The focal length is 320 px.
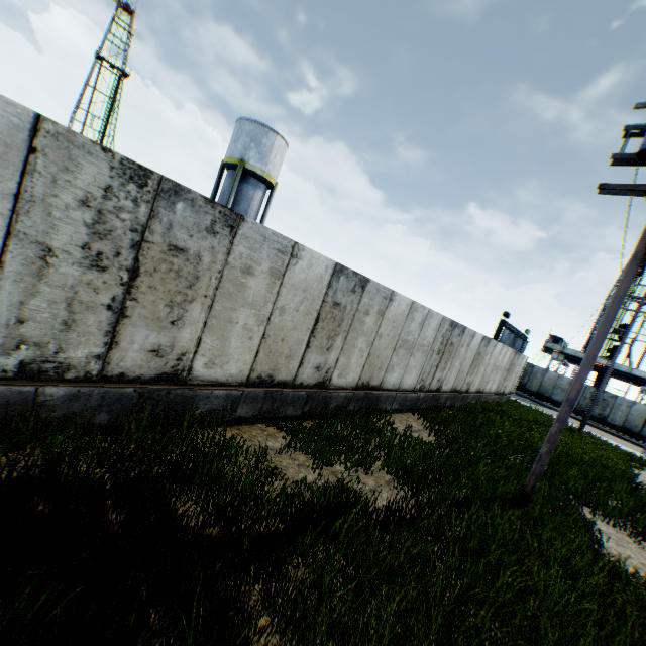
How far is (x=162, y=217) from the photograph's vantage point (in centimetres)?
438

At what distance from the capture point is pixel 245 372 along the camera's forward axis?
20.4 feet

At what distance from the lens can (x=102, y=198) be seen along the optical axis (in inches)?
153

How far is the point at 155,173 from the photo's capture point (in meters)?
4.16

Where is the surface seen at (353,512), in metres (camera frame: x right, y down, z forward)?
(0.41, 2.51, 4.29)

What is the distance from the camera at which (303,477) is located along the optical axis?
17.7ft

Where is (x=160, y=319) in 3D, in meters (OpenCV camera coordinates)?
(-2.41, -0.05, 4.80)

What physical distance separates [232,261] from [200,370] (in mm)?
1935

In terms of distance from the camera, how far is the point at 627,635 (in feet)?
13.1

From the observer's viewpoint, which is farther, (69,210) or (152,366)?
(152,366)

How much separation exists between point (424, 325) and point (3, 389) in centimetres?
990

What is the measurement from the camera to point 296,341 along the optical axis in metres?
6.86

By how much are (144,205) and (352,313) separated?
4.94 meters

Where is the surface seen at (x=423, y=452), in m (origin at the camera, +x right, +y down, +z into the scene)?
(2.45, 3.17, 7.88)

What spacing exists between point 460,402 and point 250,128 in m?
22.4

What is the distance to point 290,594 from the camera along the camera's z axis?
3.10m

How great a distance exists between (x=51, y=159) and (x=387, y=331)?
7.69 m

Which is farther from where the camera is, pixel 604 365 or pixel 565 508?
pixel 604 365

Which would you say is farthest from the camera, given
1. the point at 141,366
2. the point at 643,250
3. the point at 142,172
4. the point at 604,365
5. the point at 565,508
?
the point at 604,365

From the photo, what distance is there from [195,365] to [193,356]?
18 centimetres

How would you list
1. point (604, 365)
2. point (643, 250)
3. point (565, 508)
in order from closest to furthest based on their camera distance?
1. point (643, 250)
2. point (565, 508)
3. point (604, 365)

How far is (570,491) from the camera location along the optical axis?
930cm
